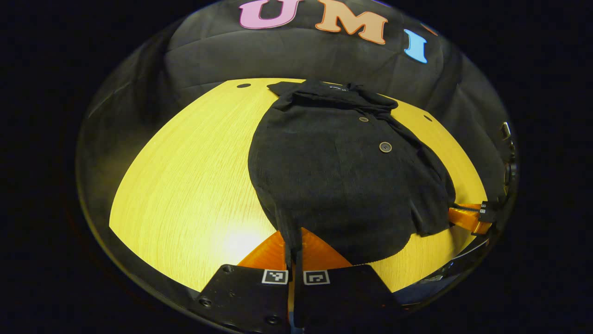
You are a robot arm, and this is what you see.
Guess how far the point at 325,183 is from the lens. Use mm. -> 159mm
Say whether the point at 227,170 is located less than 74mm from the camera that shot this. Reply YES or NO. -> NO
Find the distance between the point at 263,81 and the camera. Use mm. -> 470mm
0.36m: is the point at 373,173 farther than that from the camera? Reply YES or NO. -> NO
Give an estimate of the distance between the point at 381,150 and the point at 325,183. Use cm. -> 11.5cm
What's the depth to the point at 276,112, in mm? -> 246mm
